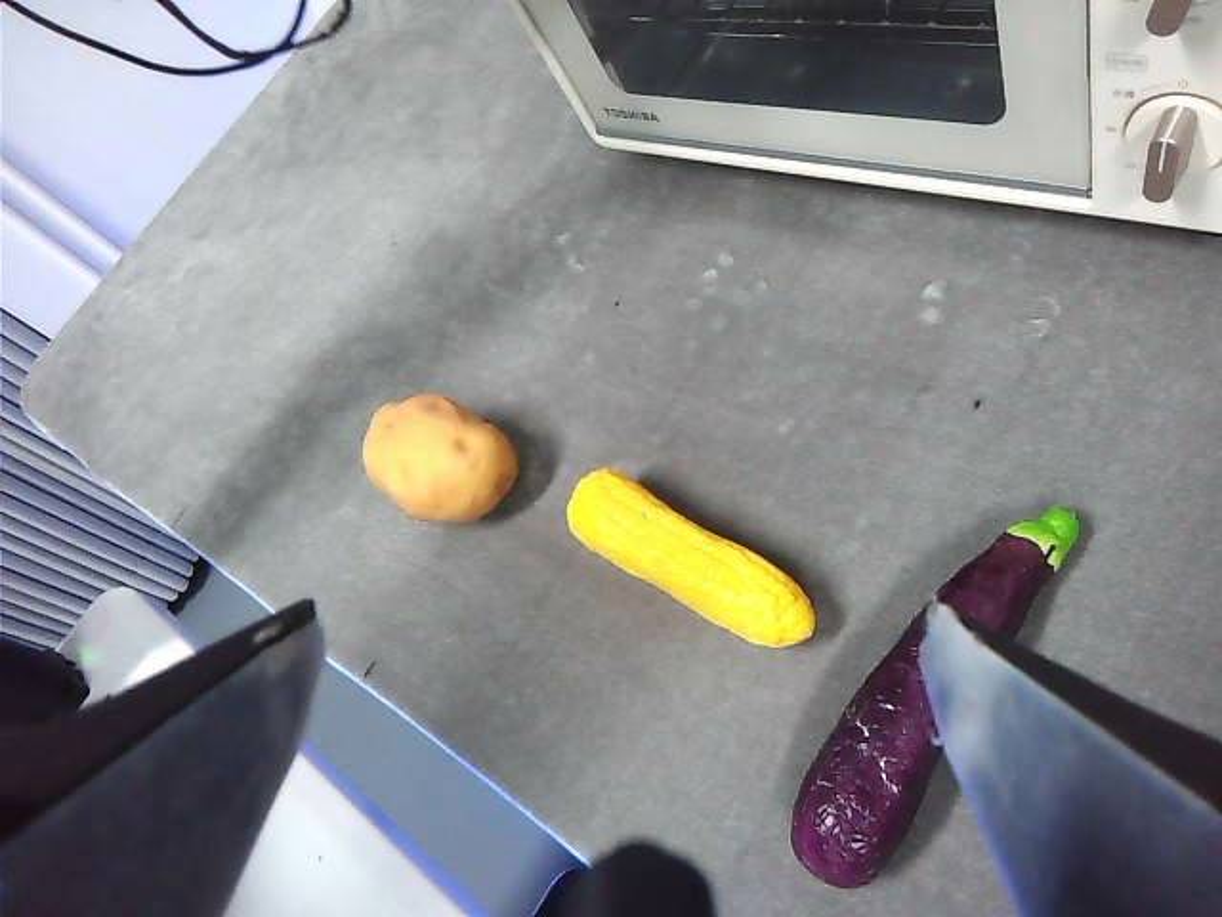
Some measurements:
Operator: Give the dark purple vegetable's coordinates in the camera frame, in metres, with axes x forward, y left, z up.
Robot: [0.294, -0.082, -0.110]
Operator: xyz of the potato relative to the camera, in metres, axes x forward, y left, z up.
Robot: [0.433, 0.094, -0.002]
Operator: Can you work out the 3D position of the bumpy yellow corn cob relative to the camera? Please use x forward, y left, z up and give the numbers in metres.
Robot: [0.357, -0.040, -0.052]
